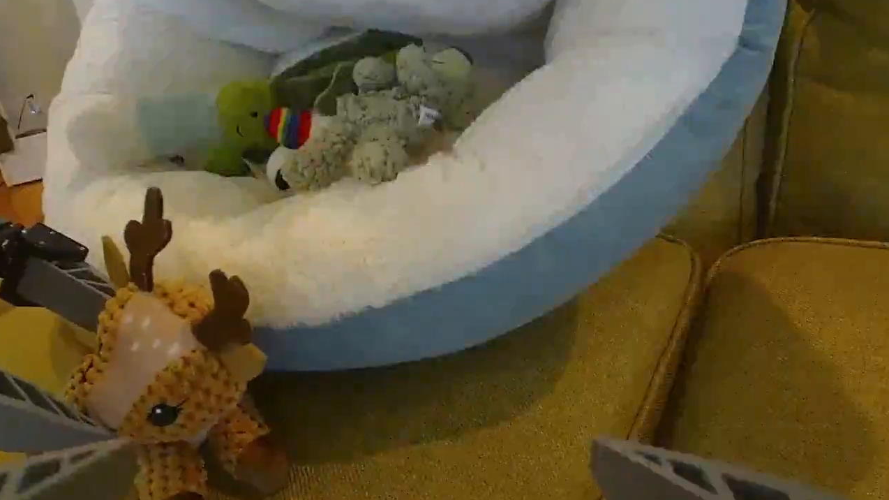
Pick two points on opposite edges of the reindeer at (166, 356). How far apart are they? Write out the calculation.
True size ≈ 13.4 cm
Edges: (105, 263), (256, 492)
Apparent size = √((256 - 105)² + (492 - 263)²) = 274 px
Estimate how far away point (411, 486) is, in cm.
33.0
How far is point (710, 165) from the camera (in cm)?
30.6
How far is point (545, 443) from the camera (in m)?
0.348
